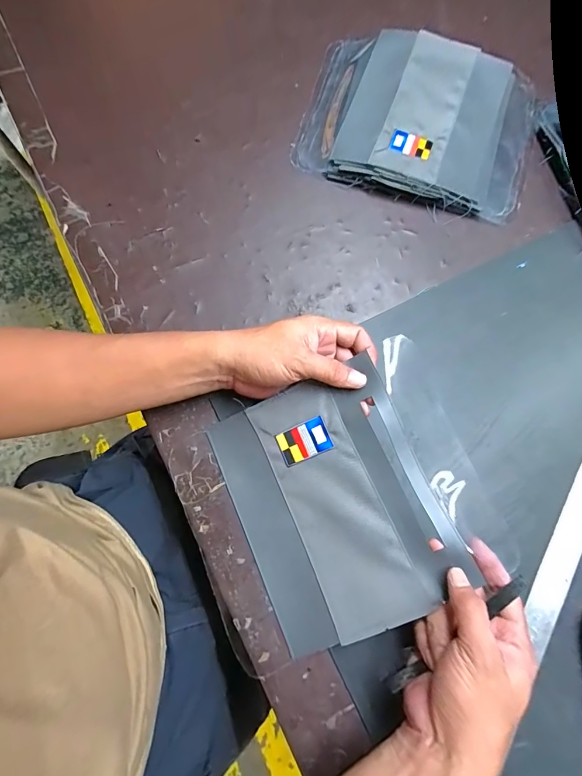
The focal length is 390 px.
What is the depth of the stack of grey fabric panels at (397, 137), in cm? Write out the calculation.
Opposite edges: (315, 86), (529, 143)
True size ≈ 27.3 cm
Size in the image = √((529 - 315)² + (143 - 86)²) = 221 px
Depth = focal length · true size / size in the image = 390 · 27.3 / 221 = 48.2 cm
